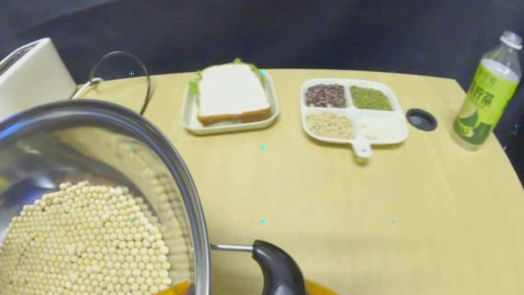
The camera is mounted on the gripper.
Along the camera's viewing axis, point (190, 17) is fifty-eight centimetres out.
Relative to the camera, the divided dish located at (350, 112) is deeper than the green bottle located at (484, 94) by twelve centimetres.
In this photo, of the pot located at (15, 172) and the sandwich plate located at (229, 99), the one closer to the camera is the pot.
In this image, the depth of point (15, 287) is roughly fifteen centimetres.
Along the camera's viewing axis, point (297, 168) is thirty-nine centimetres out.
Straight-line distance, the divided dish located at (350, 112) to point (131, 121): thirty-four centimetres.
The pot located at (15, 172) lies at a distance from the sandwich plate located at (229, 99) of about thirty-two centimetres.
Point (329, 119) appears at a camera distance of forty-three centimetres.
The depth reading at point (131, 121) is seventeen centimetres.
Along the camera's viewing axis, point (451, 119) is forty-four centimetres out.
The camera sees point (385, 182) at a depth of thirty-six centimetres.
